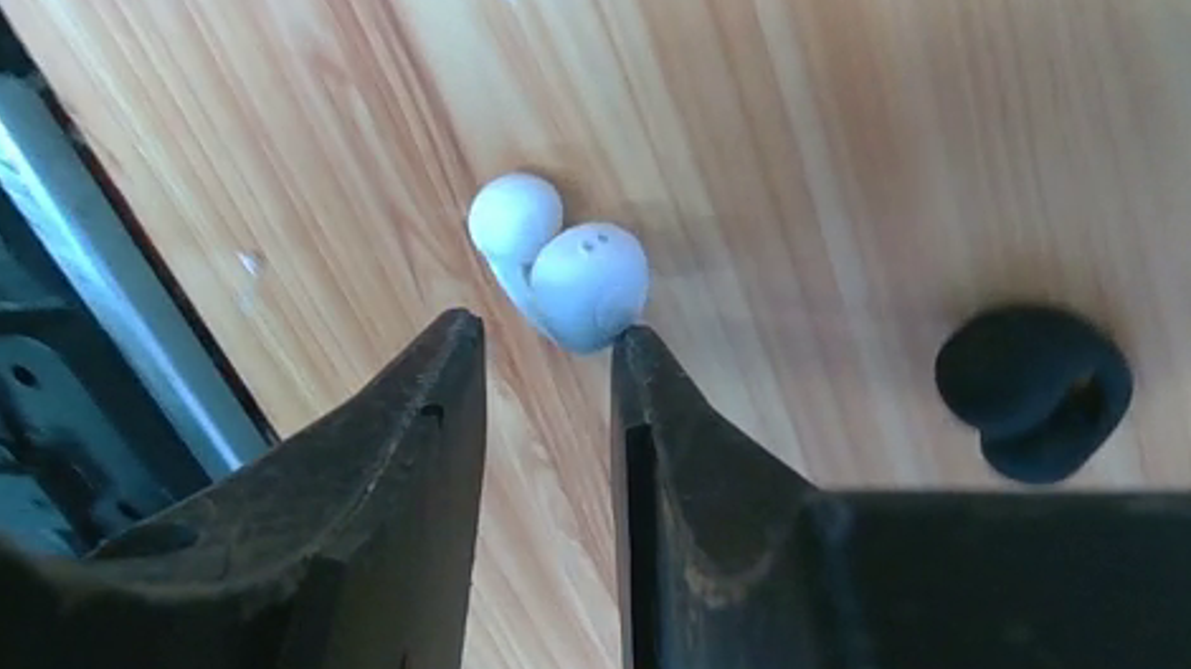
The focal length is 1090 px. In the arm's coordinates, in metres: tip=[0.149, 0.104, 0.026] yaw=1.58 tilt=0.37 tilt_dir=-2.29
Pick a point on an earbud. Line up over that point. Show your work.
Earbud: pixel (571, 272)
Going straight down, the gripper lands at: (552, 322)
Gap right in the image ≈ 0.002 m
Gap up in the image ≈ 0.008 m
Image right, in the arm's axes = (cos(yaw), sin(yaw)) = (cos(1.58), sin(1.58)) = (-0.009, 1.000)
Image up, in the arm's axes = (-sin(yaw), cos(yaw)) = (-1.000, -0.009)
Move = gap right × image right + gap up × image up = 0.002 × (-0.009, 1.000) + 0.008 × (-1.000, -0.009) = (-0.008, 0.002) m
New position = tip + move = (0.149, 0.104) + (-0.008, 0.002) = (0.141, 0.106) m
Length of the move = √((-0.008)² + 0.002²) = 0.008 m
Already lined up (within 0.02 m)? 0.008 < 0.02, so yes
